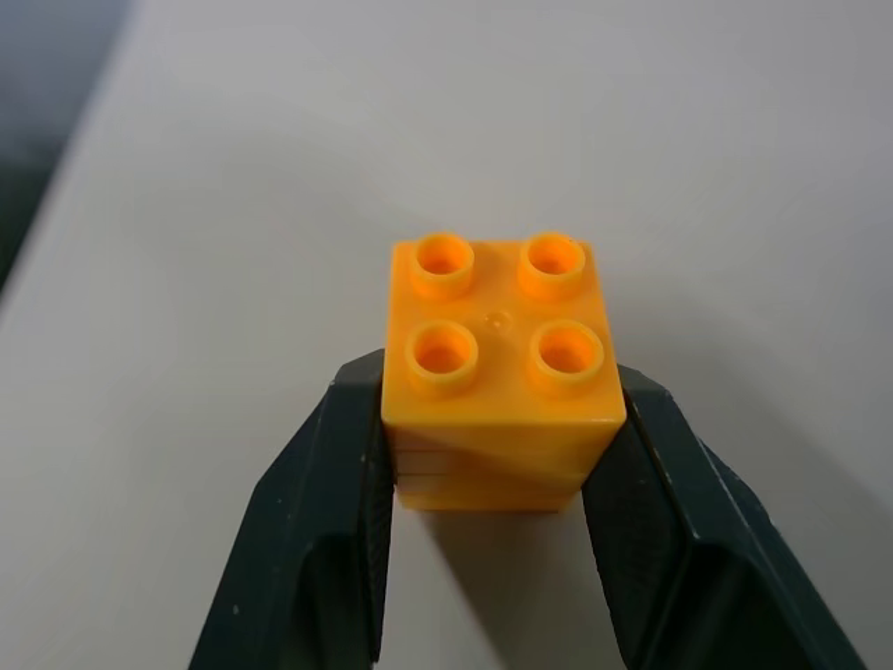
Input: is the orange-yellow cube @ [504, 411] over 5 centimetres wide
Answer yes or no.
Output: No
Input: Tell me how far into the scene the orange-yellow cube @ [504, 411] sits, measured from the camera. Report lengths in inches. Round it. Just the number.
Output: 3
